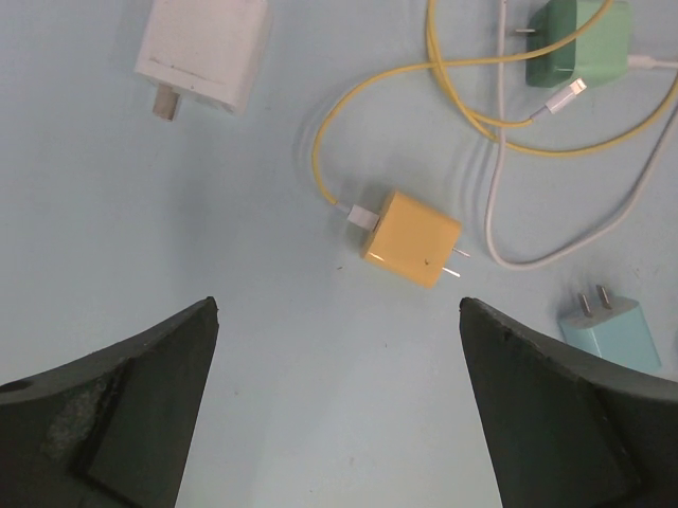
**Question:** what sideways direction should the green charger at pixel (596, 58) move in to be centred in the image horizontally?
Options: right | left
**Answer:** left

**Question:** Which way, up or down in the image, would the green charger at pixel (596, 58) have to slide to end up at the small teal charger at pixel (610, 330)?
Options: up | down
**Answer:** down

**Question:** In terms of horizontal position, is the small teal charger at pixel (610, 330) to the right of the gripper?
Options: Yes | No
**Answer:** Yes

